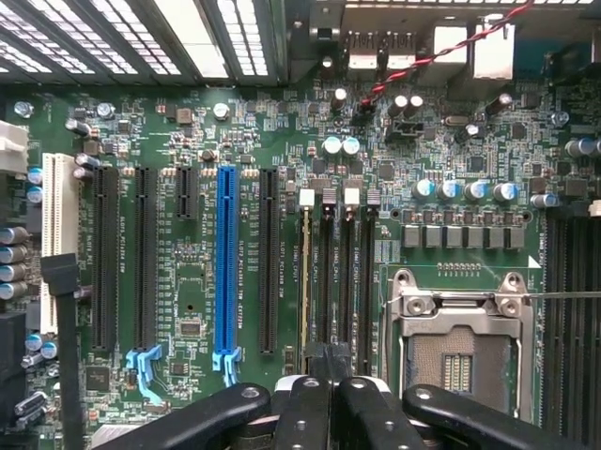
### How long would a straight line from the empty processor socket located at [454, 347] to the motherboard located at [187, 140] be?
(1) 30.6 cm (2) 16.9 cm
(2) 16.9 cm

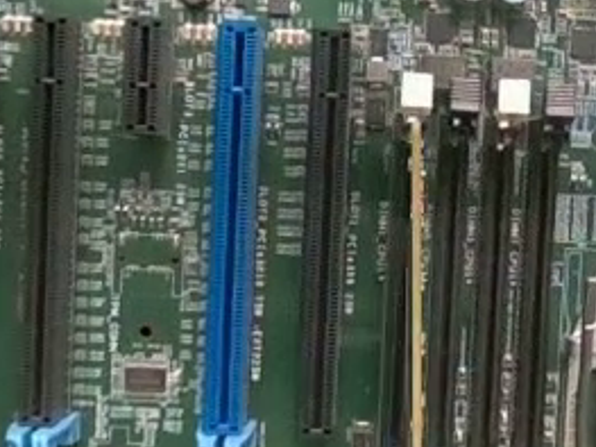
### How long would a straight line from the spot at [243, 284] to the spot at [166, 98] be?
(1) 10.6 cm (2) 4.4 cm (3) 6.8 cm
(2) 4.4 cm

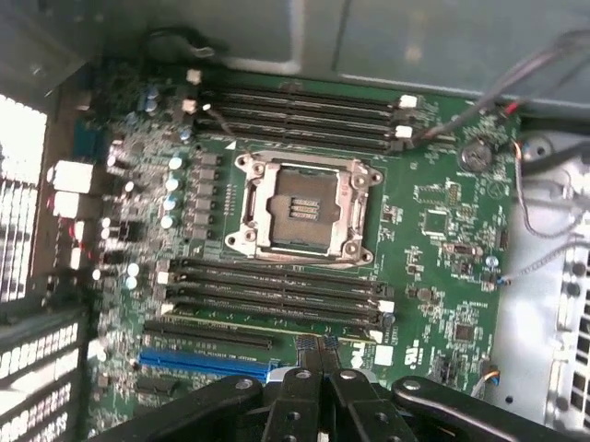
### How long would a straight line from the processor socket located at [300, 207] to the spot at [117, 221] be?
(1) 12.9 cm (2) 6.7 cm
(1) 12.9 cm

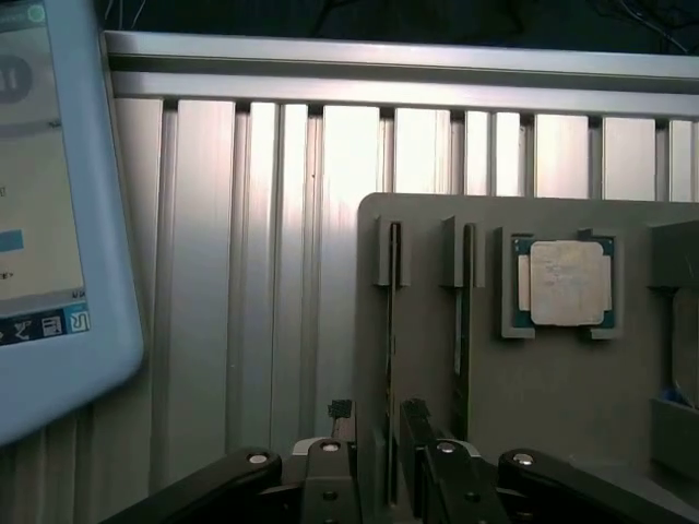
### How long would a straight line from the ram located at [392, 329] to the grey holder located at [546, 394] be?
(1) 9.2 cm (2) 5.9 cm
(1) 9.2 cm

